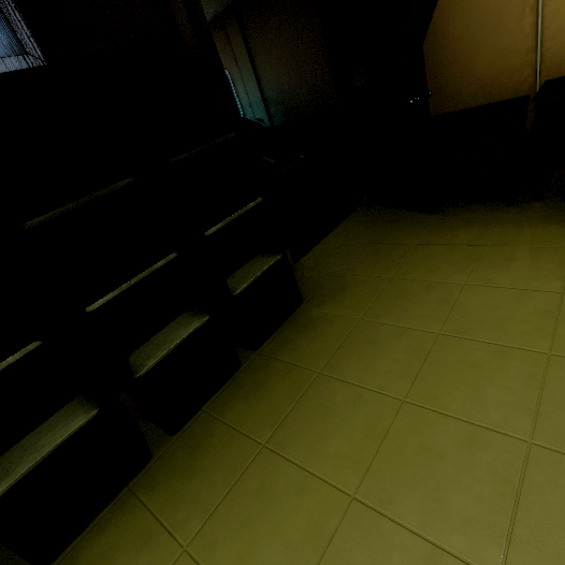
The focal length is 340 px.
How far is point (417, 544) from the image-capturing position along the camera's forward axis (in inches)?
44.8

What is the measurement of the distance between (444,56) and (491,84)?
49 centimetres

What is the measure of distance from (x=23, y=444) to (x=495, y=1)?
4.22 metres

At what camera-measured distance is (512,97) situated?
294 centimetres

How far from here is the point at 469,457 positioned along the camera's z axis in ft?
4.30

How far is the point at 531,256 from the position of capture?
7.26 feet

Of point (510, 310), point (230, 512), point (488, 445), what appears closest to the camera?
point (488, 445)

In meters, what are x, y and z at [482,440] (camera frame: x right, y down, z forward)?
(0.80, 0.63, 1.35)

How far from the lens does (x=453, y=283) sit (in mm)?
2241

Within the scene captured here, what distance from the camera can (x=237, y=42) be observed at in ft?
20.2

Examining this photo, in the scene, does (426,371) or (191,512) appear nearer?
(191,512)

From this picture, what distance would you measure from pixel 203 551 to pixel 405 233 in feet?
8.76

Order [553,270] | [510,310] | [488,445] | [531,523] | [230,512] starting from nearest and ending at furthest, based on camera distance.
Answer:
[531,523] < [488,445] < [230,512] < [510,310] < [553,270]

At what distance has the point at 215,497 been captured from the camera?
4.99ft

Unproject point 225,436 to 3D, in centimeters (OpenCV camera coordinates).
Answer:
(-30, 81, 179)

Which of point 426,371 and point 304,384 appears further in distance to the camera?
point 304,384

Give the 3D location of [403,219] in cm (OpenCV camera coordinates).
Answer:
(118, -61, 331)

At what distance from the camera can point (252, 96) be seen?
21.6 ft

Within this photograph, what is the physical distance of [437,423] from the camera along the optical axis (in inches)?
57.7

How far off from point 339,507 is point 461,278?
5.31 ft

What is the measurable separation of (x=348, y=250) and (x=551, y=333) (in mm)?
1722

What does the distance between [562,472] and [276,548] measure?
1.05 metres

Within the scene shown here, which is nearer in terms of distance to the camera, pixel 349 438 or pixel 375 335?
pixel 349 438
